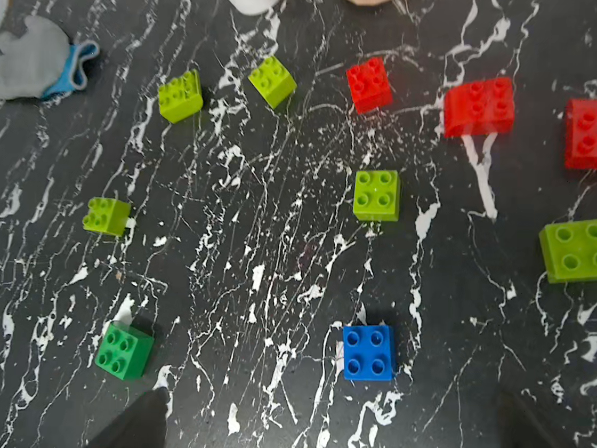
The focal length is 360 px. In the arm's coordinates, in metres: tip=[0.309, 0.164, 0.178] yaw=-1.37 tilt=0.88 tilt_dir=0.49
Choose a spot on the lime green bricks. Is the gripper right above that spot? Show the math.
Lime green bricks: pixel (377, 194)
Going straight down, the gripper lands at: (412, 376)
Error right in the picture ~ -0.015 m
Error up in the picture ~ 0.115 m
Picture right, in the arm's axes = (cos(yaw), sin(yaw)) = (cos(-1.37), sin(-1.37)) = (0.199, -0.980)
Picture up, in the arm's axes = (-sin(yaw), cos(yaw)) = (0.980, 0.199)
Move = error right * picture right + error up * picture up = -0.015 * (0.199, -0.980) + 0.115 * (0.980, 0.199) = (0.110, 0.038) m
Goal = tip + move = (0.309, 0.164) + (0.110, 0.038) = (0.419, 0.202) m
Length of the move = sqrt(0.110**2 + 0.038**2) = 0.116 m
Lined up (within 0.02 m)? 0.116 >= 0.02, so no
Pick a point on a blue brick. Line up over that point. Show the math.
Blue brick: pixel (369, 352)
Going straight down, the gripper lands at: (412, 376)
Error right in the picture ~ -0.025 m
Error up in the picture ~ 0.013 m
Picture right, in the arm's axes = (cos(yaw), sin(yaw)) = (cos(-1.37), sin(-1.37)) = (0.199, -0.980)
Picture up, in the arm's axes = (-sin(yaw), cos(yaw)) = (0.980, 0.199)
Move = error right * picture right + error up * picture up = -0.025 * (0.199, -0.980) + 0.013 * (0.980, 0.199) = (0.008, 0.027) m
Goal = tip + move = (0.309, 0.164) + (0.008, 0.027) = (0.317, 0.191) m
Length of the move = sqrt(0.008**2 + 0.027**2) = 0.028 m
Lined up to begin with (within 0.02 m)? 0.028 >= 0.02, so no
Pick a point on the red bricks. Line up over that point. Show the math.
Red bricks: pixel (478, 106)
Going straight down, the gripper lands at: (412, 376)
Error right in the picture ~ 0.062 m
Error up in the picture ~ 0.169 m
Picture right, in the arm's axes = (cos(yaw), sin(yaw)) = (cos(-1.37), sin(-1.37)) = (0.199, -0.980)
Picture up, in the arm's axes = (-sin(yaw), cos(yaw)) = (0.980, 0.199)
Move = error right * picture right + error up * picture up = 0.062 * (0.199, -0.980) + 0.169 * (0.980, 0.199) = (0.178, -0.027) m
Goal = tip + move = (0.309, 0.164) + (0.178, -0.027) = (0.487, 0.137) m
Length of the move = sqrt(0.178**2 + (-0.027)**2) = 0.180 m
Lined up to begin with (within 0.02 m)? 0.180 >= 0.02, so no
